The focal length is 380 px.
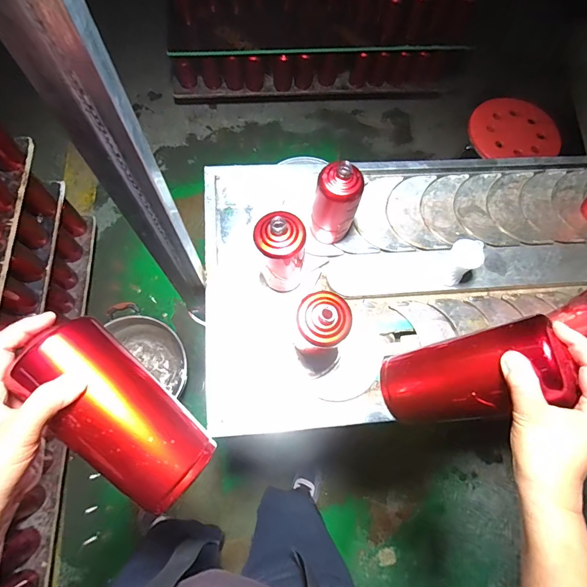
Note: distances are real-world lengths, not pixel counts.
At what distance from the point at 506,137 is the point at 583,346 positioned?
123.5 centimetres

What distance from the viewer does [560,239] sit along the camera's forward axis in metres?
0.827

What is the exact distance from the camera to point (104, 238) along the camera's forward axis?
1564mm

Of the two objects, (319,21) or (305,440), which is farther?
(319,21)

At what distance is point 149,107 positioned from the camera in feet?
5.908

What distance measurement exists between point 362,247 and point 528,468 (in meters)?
0.546

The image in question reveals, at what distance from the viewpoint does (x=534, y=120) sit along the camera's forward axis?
1.326 metres

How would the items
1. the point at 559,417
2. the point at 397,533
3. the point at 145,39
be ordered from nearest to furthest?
the point at 559,417 → the point at 397,533 → the point at 145,39

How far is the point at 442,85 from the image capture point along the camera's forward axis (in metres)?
1.749

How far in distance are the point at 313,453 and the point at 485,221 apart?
891mm

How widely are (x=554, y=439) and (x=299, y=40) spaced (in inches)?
73.45

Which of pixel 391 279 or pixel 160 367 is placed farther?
pixel 160 367

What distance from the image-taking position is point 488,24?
5.149 ft

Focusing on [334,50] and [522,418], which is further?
[334,50]

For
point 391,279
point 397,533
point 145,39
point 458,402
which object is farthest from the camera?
point 145,39

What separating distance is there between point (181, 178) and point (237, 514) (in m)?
1.381

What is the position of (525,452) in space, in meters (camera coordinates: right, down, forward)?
(0.188, 0.129, 0.307)

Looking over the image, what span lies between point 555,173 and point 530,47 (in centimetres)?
105.4

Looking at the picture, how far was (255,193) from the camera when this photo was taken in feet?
2.706

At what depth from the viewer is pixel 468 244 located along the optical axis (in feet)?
2.233

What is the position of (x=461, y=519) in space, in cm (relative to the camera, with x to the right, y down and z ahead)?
(54.1, 72.6, 121.7)

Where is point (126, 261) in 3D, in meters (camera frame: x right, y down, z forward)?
(-0.710, -0.138, 1.614)

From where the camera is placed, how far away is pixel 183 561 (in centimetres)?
44.6
